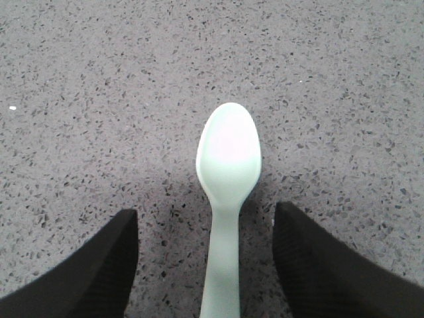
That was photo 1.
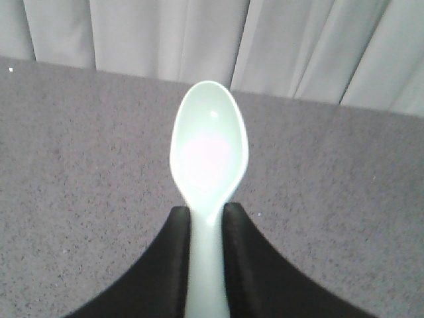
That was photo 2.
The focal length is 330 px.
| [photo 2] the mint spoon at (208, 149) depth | 0.15 meters |
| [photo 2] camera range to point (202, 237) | 0.10 meters |
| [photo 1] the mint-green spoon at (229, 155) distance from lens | 0.16 meters |
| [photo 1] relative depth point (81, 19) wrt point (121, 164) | 0.05 meters |
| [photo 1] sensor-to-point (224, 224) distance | 0.15 meters |
